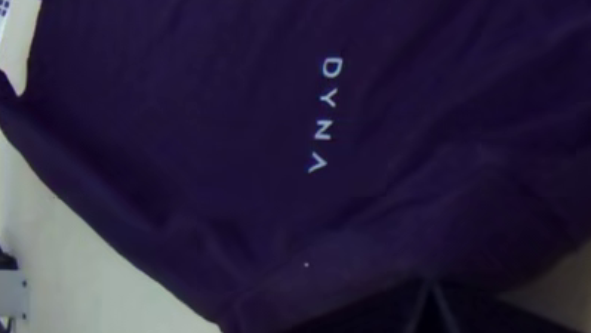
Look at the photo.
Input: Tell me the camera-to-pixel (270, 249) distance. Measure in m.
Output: 0.263 m.
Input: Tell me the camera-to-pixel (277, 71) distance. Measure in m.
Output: 0.284 m.
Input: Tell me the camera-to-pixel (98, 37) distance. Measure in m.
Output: 0.441 m.
